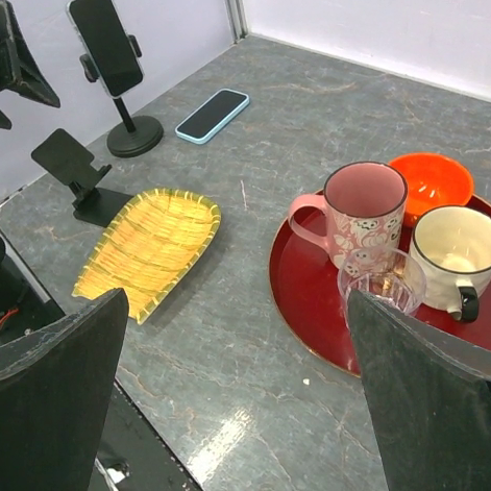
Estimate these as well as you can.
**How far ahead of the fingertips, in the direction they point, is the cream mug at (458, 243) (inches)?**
8.4 in

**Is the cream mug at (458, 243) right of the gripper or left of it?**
right

